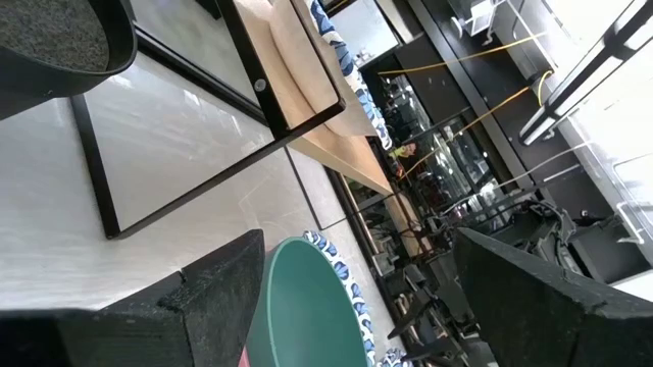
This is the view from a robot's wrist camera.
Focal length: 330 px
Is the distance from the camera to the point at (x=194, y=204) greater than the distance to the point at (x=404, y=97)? Nope
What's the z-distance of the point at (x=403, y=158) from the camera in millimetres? About 3123 millimetres.
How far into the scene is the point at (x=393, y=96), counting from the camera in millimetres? Close to 3240 millimetres.
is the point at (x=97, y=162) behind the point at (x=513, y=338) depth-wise Yep
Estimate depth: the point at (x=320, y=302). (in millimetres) Maybe 292 millimetres.
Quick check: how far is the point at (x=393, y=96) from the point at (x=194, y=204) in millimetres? roughly 3155 millimetres
